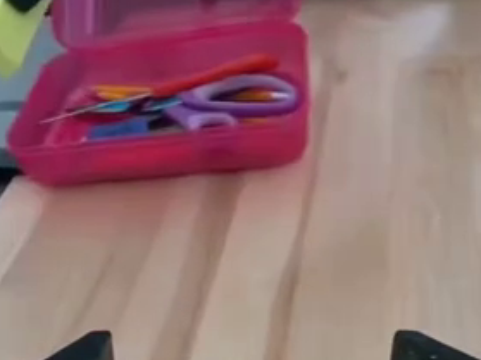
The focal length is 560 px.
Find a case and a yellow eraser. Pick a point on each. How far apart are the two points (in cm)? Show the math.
Case: at (169, 9), depth ≈ 49.5 cm
Yellow eraser: at (6, 30), depth ≈ 21.9 cm
Gap across the image ≈ 14.0 cm
Depth gap = 49.5 - 21.9 = 27.6 cm
Straight-line distance = sqrt(gap across the image^2 + depth gap^2) = sqrt(14.0^2 + 27.6^2) = 30.9 cm
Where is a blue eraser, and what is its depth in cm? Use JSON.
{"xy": [135, 130], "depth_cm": 41.1}
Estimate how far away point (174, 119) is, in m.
0.40
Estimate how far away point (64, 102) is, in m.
0.47
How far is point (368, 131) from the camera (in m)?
0.39
